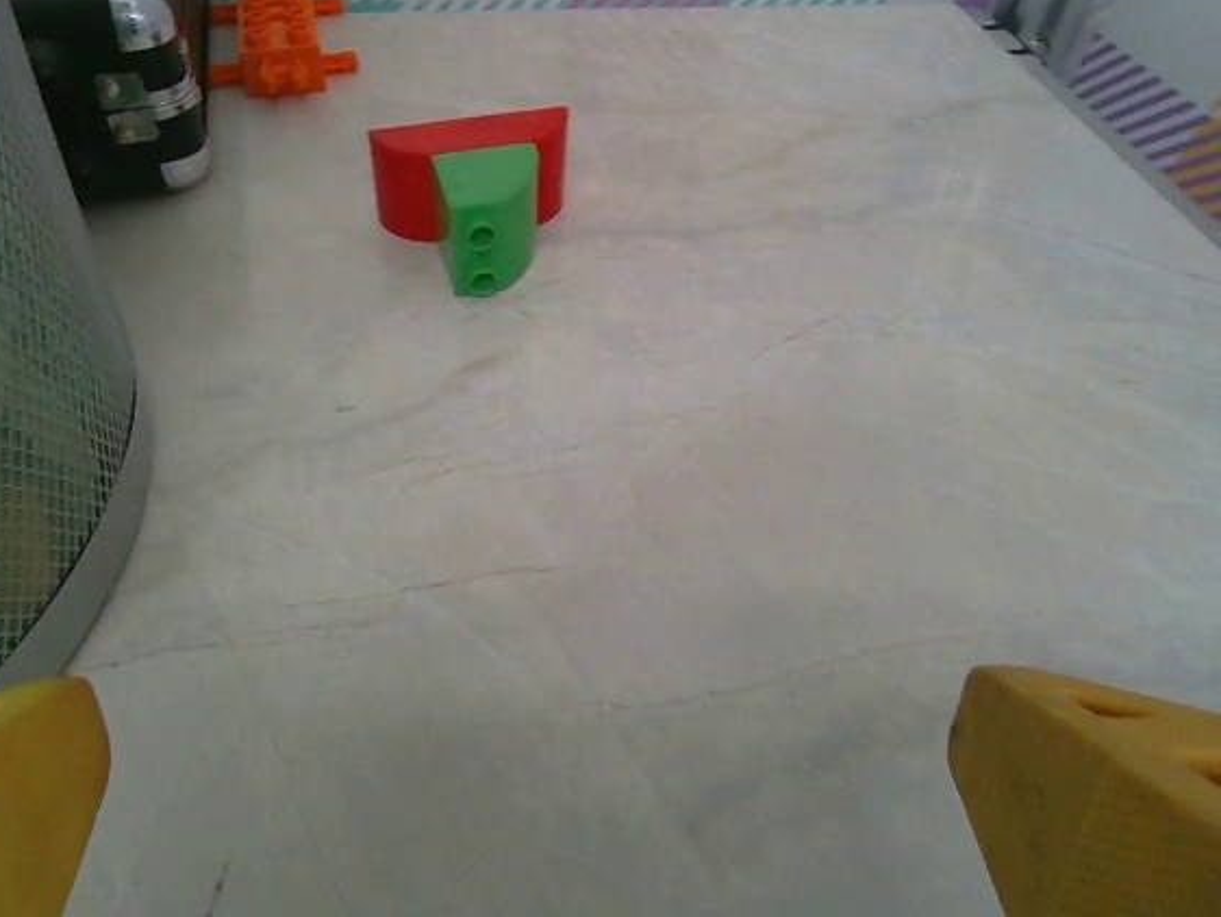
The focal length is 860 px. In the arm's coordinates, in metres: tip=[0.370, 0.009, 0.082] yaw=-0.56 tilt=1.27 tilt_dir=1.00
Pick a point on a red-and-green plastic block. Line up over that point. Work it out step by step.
Red-and-green plastic block: at (472, 196)
Spot straight below the gripper: (520, 915)
Offset right in the picture ~ -0.013 m
Offset up in the picture ~ 0.168 m
Picture right, in the arm's axes = (cos(yaw), sin(yaw)) = (cos(-0.56), sin(-0.56)) = (0.847, -0.531)
Picture up, in the arm's axes = (-sin(yaw), cos(yaw)) = (0.531, 0.847)
Move = offset right * picture right + offset up * picture up = -0.013 * (0.847, -0.531) + 0.168 * (0.531, 0.847) = (0.078, 0.149) m
Target = tip + move = (0.370, 0.009) + (0.078, 0.149) = (0.448, 0.158) m
Distance to move = sqrt(0.078**2 + 0.149**2) = 0.168 m
Lined up before moving (within 0.02 m)? 0.168 >= 0.02, so no
